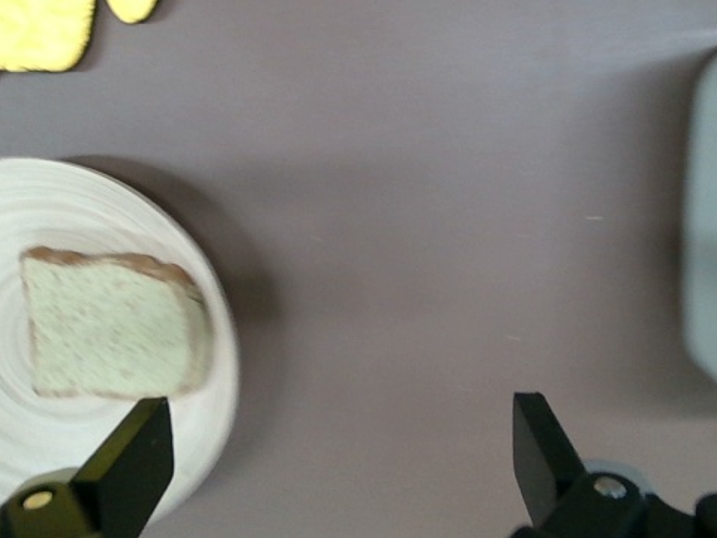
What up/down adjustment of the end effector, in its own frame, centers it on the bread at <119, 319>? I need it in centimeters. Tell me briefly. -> Move the gripper 6cm down.
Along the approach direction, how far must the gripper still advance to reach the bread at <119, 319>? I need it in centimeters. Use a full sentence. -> The forward offset of the bread at <119, 319> from the gripper's fingertips along the gripper's pointing direction is 25cm.
